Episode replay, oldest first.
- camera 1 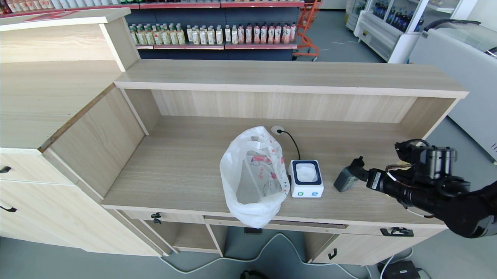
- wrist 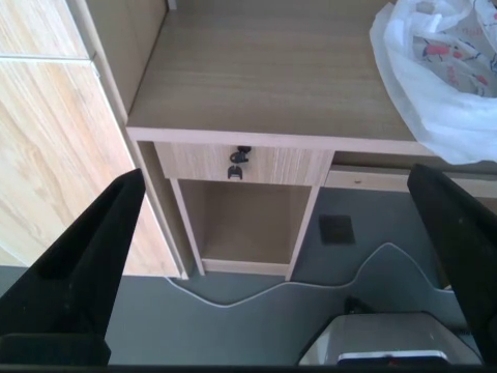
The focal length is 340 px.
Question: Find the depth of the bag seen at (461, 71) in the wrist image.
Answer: About 556mm.

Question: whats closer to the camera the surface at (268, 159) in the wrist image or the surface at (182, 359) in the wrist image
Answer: The surface at (268, 159) in the wrist image.

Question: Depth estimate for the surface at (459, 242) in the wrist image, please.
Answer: About 98mm.

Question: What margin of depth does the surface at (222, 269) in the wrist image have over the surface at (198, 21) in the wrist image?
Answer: About 410mm.

